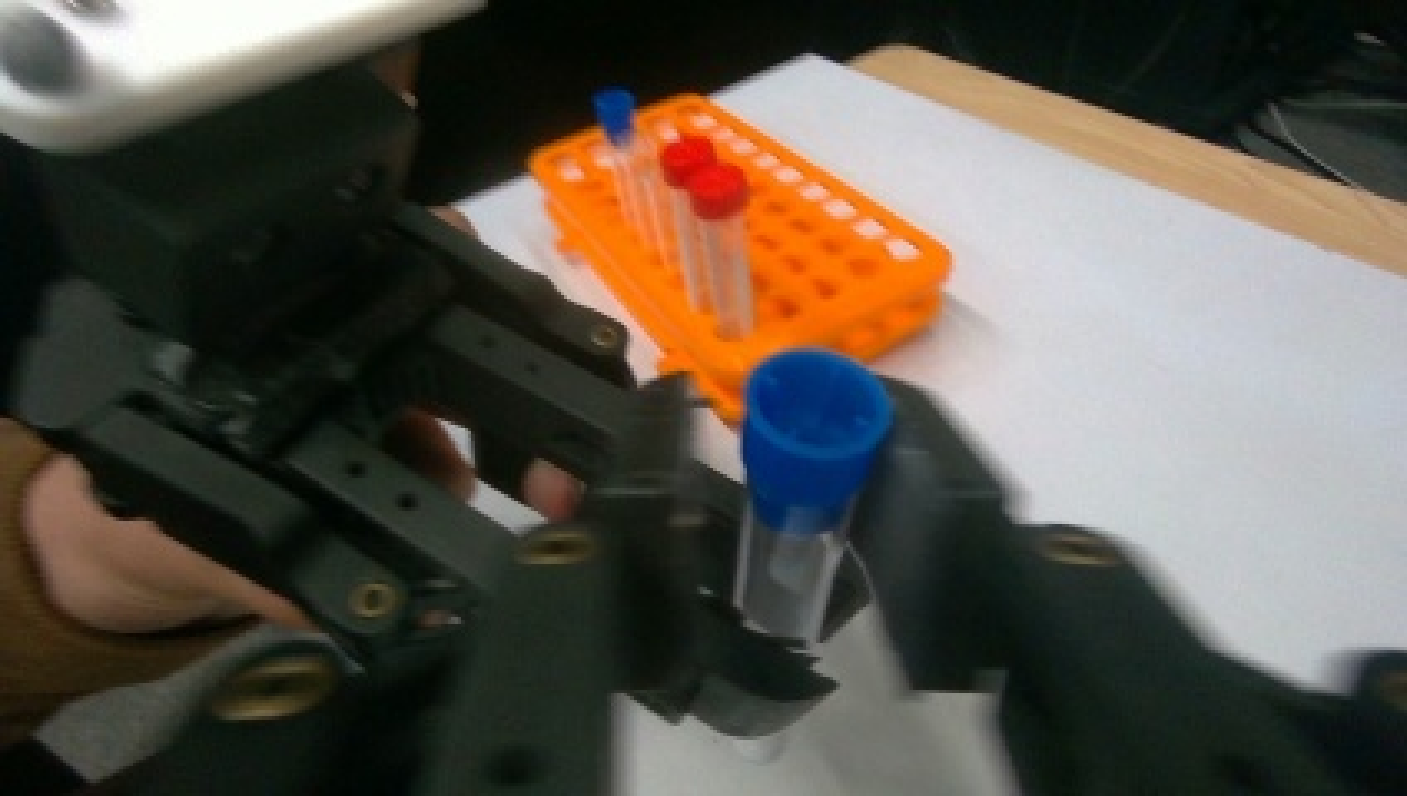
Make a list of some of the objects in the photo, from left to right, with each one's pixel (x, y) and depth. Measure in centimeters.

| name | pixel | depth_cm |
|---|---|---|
| red-capped test tube | [685, 157] | 25.6 |
| red-capped test tube | [718, 190] | 24.3 |
| orange test tube rack | [837, 270] | 32.1 |

